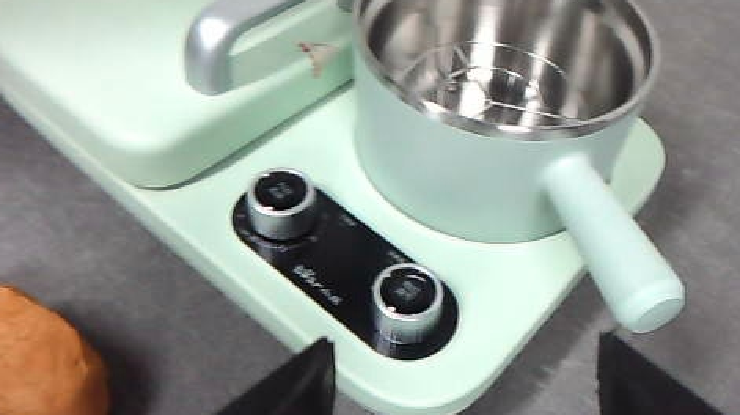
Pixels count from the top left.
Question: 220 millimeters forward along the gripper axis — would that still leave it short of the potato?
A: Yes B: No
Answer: B

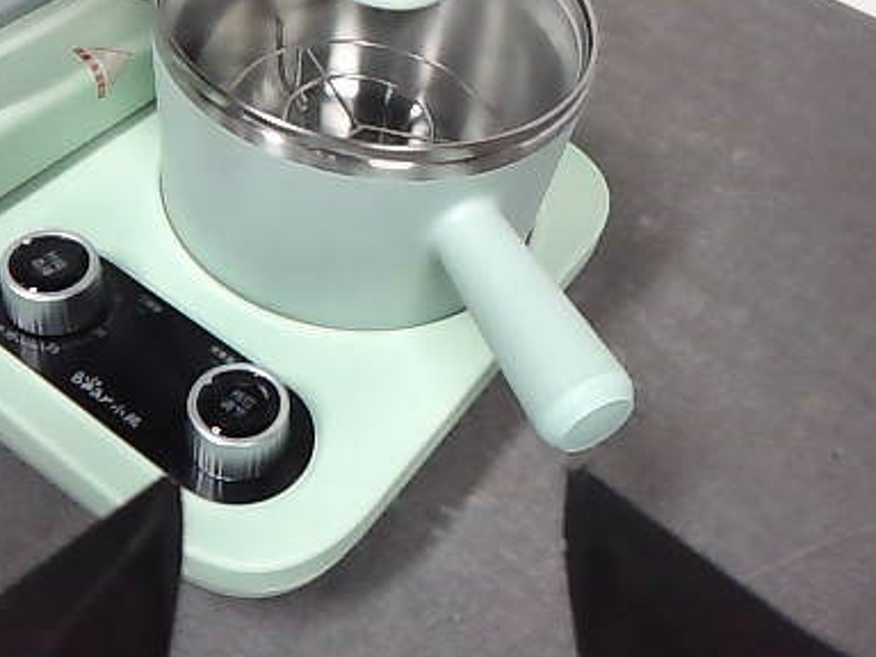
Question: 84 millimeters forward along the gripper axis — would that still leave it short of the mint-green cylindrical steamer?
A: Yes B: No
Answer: A

